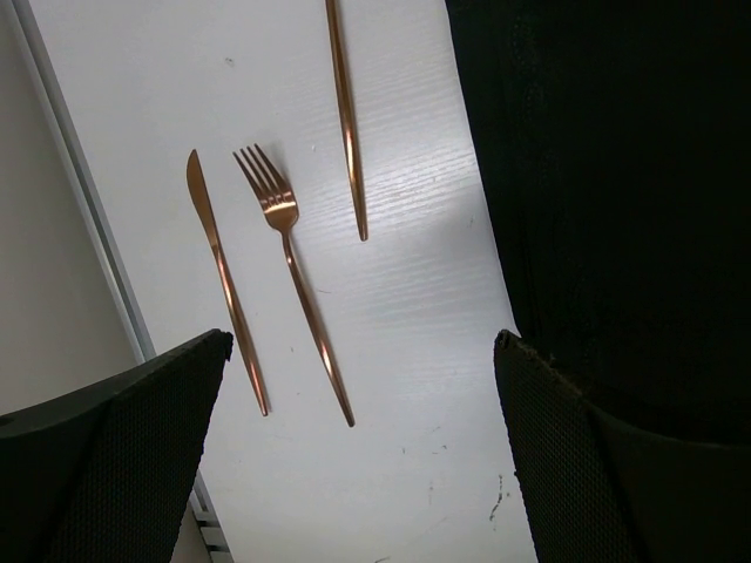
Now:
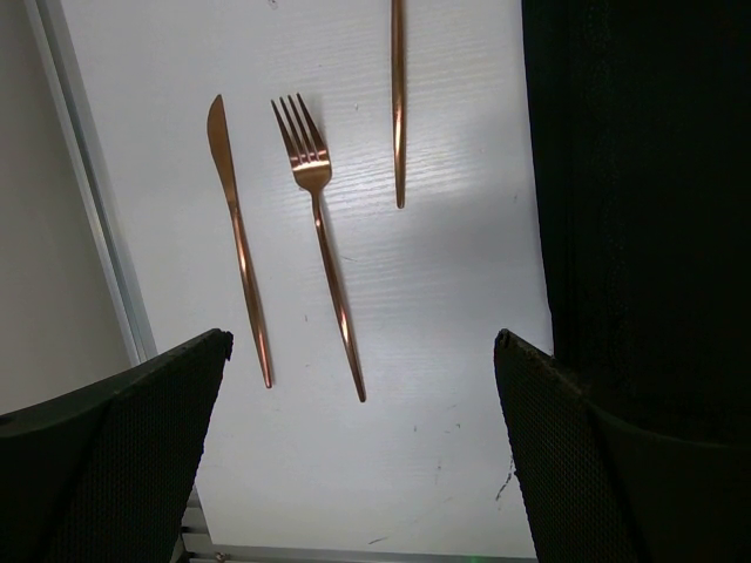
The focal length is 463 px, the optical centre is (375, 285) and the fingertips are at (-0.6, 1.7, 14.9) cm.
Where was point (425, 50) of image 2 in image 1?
[369, 89]
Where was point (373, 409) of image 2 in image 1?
[362, 433]
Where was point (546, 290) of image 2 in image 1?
[511, 311]
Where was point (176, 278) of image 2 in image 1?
[175, 316]
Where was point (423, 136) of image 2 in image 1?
[377, 170]
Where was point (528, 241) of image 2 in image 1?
[488, 263]
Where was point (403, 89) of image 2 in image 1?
[352, 128]
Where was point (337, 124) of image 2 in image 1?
[298, 166]
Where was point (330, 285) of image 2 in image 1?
[308, 319]
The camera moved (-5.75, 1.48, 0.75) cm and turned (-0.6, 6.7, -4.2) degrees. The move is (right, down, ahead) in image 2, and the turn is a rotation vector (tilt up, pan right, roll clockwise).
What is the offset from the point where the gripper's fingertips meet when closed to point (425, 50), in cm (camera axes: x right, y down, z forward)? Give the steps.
Same point in image 1: (369, 89)
Lens distortion: small
Corrected for the turn = (369, 89) rotated by (0.6, -6.7, 4.2) degrees = (329, 80)
Shift in x = 329 - 425 = -96 px
Pixels from centre = 329 - 375 = -46 px
Depth = (focal length * move right - pixels from centre * move ahead) / shift = (463 * (-5.75) - (-46) * 0.75) / (-96) = (-2662.25 - (-34.5)) / (-96) = -2627.75 / (-96) = 27.4 cm
Right of the camera ≈ 3.0 cm
Down from the camera ≈ -14.1 cm
From the fingertips = (right, down, depth) - fingertips = (3.0, -14.1, 27.4) - (-0.6, 1.7, 14.9) = (3.6, -15.8, 12.5) cm
If I closed now, would that point be between the fingertips? no
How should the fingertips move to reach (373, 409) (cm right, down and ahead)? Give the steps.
Same point in image 1: (362, 433)
Lens distortion: small
Corrected for the turn = (362, 433) rotated by (0.6, -6.7, 4.2) degrees = (297, 426)
Shift in x = 297 - 373 = -76 px
Pixels from centre = 297 - 375 = -78 px
Depth = (focal length * move right - pixels from centre * move ahead) / shift = (463 * (-5.75) - (-78) * 0.75) / (-76) = (-2662.25 - (-58.5)) / (-76) = -2603.75 / (-76) = 34.3 cm
Right of the camera = (x - centre x) * depth / focal length = (373 - 375) * 34.3 / 463 = -0.1 cm
Down from the camera = (y - centre y) * depth / focal length = (409 - 285) * 34.3 / 463 = 9.2 cm
From the fingertips = (right, down, depth) - fingertips = (-0.1, 9.2, 34.3) - (-0.6, 1.7, 14.9) = (0.5, 7.5, 19.4) cm
If I closed now, would that point be between the fingertips? no
